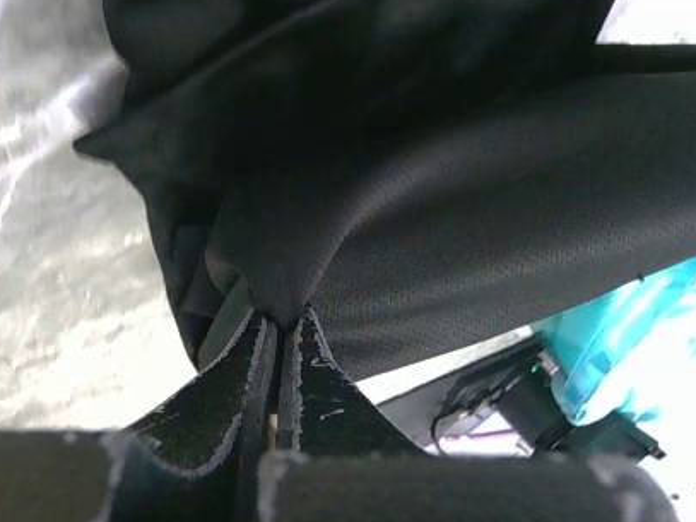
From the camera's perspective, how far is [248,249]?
14.6 cm

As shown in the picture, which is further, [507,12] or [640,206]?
[507,12]

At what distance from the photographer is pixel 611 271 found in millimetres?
179

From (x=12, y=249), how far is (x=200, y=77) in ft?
0.255

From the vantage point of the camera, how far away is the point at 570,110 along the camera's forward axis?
190 mm

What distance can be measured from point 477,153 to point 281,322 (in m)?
0.073

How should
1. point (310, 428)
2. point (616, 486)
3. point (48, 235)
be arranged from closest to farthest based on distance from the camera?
point (616, 486) → point (310, 428) → point (48, 235)

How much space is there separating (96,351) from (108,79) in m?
0.121

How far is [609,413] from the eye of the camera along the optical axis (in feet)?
1.997

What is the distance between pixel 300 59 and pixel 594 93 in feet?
0.293

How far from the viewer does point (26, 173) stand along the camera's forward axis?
0.183 m

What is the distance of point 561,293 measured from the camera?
0.177 metres

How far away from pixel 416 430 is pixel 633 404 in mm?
201

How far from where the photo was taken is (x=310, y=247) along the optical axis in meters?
0.144

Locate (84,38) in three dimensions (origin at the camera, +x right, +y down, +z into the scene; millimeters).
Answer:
(-67, -57, 166)

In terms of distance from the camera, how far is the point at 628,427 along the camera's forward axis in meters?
0.601

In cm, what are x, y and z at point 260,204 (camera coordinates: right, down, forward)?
(-2.1, -1.4, 16.0)

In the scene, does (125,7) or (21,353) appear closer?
(125,7)

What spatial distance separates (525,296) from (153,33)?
0.388 feet

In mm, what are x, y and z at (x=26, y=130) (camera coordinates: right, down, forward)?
(-86, -35, 174)

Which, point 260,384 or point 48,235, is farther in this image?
point 48,235

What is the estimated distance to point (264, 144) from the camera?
0.212 meters

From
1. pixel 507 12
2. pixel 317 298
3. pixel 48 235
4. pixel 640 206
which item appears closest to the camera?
pixel 317 298
